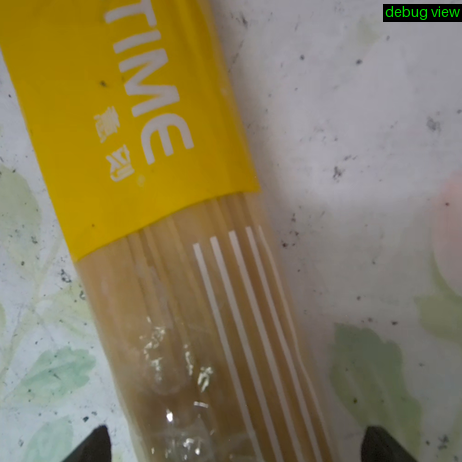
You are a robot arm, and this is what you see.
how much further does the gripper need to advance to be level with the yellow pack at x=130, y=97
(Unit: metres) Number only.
0.046
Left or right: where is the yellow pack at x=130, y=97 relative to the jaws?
left
